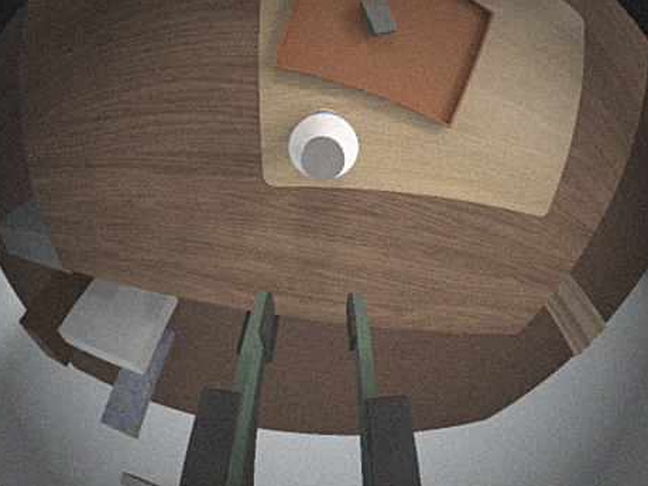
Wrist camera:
### Is the gripper more to the left than the tray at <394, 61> is? Answer yes or no.
Yes.

### What's the sideways correction so the jaws line up with the surface at <253, 122>? In cm, please.
7.9 left

### How far left/right must the TCP travel to sit in line with the bottle? In cm, please.
0.7 right

